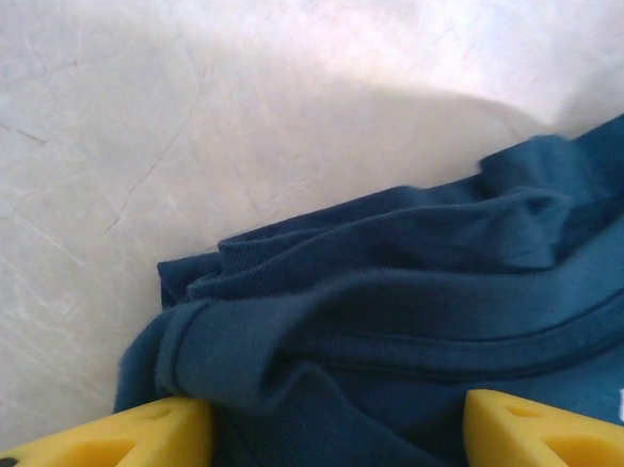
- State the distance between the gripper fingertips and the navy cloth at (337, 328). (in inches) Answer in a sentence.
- Measured at the fingertips, my distance to the navy cloth at (337, 328) is 0.8 in.
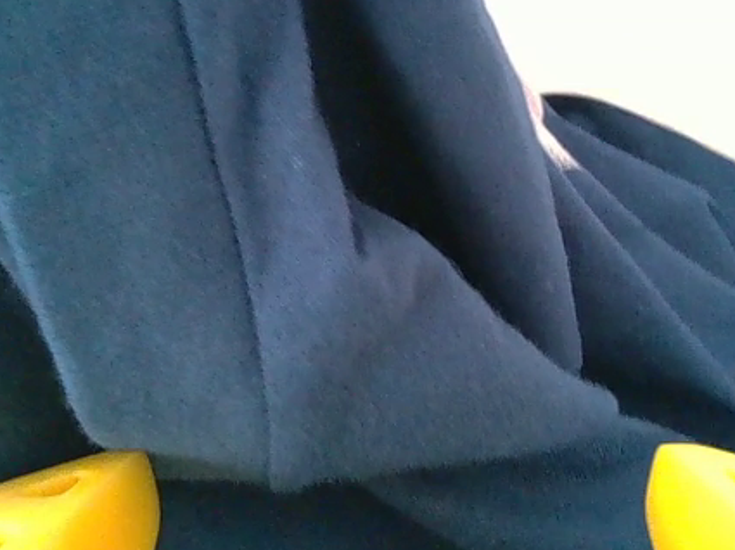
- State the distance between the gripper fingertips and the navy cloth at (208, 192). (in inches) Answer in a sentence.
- Measured at the fingertips, my distance to the navy cloth at (208, 192) is 1.9 in.
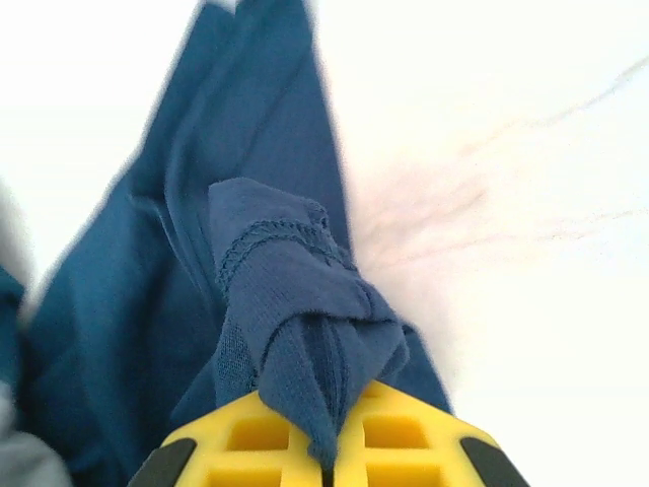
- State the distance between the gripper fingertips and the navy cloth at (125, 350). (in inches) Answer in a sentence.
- Measured at the fingertips, my distance to the navy cloth at (125, 350) is 4.5 in.
